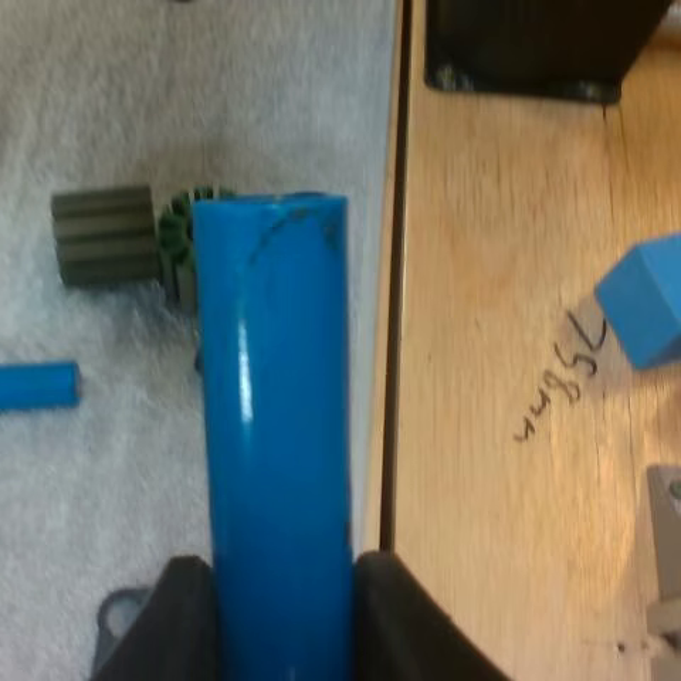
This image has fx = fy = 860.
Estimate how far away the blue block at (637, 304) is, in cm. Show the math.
True size ≈ 5.2 cm
Edges: (637, 244), (637, 368)
Apparent size = 368 - 244 = 124 px
Depth = focal length * true size / apparent size = 860 * 5.2 / 124 = 36.1 cm
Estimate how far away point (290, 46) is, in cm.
42.3
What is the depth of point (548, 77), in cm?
41.1
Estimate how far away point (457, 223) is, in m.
0.39
